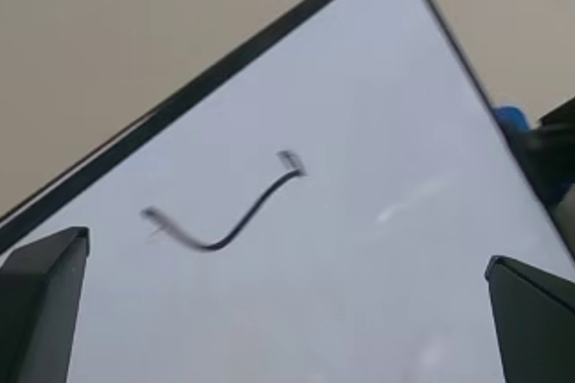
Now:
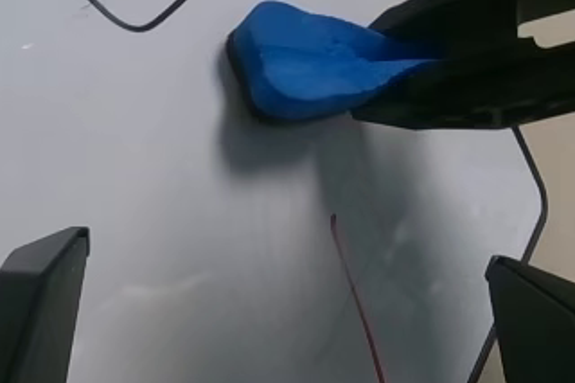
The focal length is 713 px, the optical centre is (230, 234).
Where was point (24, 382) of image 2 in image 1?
on the gripper
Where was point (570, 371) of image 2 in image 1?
on the gripper
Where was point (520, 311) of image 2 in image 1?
on the gripper
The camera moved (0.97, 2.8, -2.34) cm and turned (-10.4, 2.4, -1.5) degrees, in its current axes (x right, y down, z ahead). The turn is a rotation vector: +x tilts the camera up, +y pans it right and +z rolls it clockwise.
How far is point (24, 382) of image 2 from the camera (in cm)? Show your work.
In image 1: it moves with the camera, so can't triangulate
Depth by eye ≈ 8.7 cm
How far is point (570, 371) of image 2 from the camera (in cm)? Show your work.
In image 1: it moves with the camera, so can't triangulate
Depth by eye ≈ 9.7 cm
